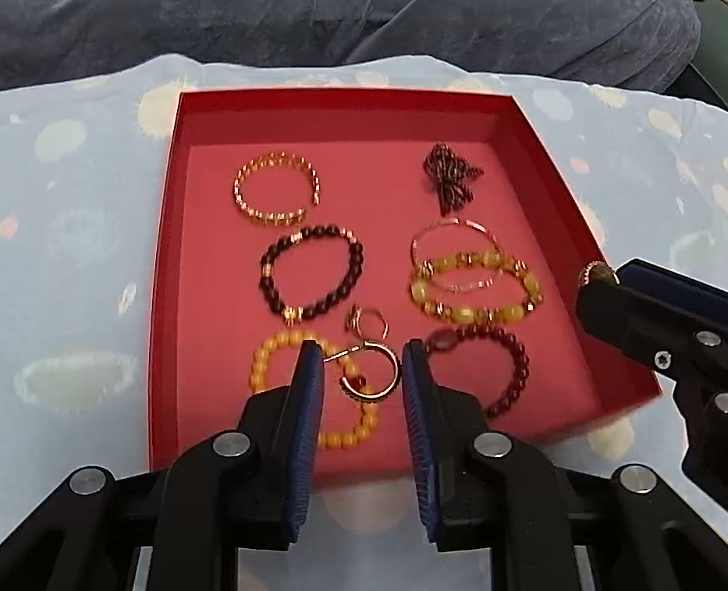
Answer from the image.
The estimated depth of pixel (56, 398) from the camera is 0.212 metres.
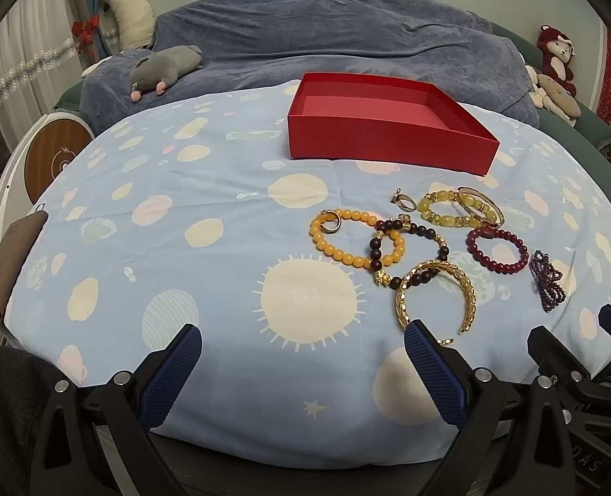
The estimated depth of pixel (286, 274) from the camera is 0.168 metres.
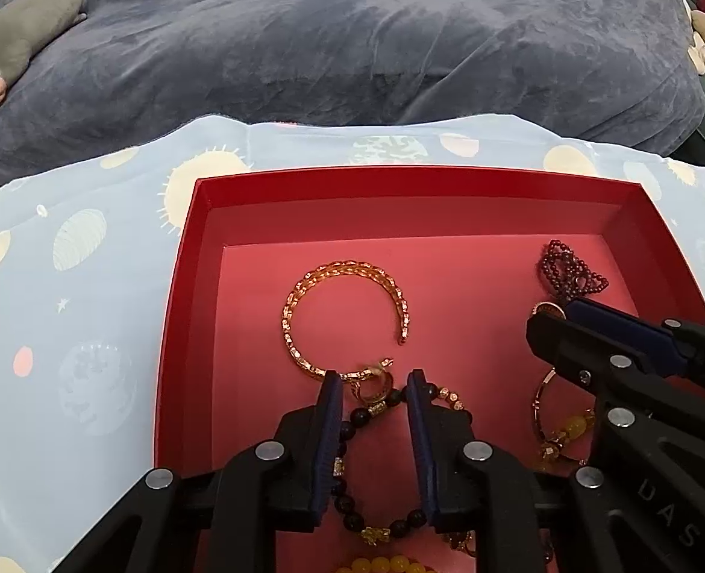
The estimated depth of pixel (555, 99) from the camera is 0.615 metres.
